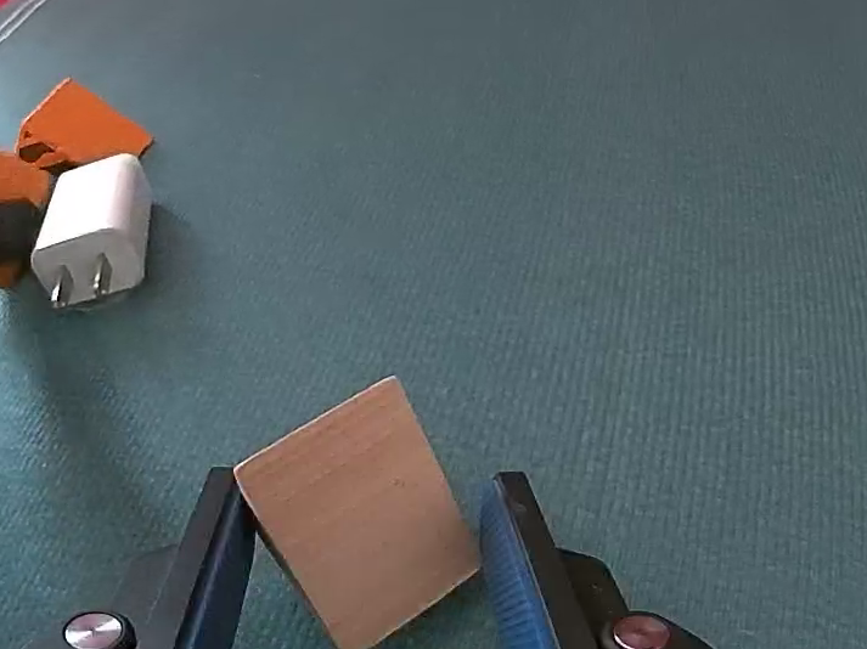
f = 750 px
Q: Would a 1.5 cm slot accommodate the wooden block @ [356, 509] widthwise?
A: No
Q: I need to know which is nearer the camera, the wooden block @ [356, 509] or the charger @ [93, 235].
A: wooden block
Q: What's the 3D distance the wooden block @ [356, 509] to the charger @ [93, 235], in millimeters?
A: 117
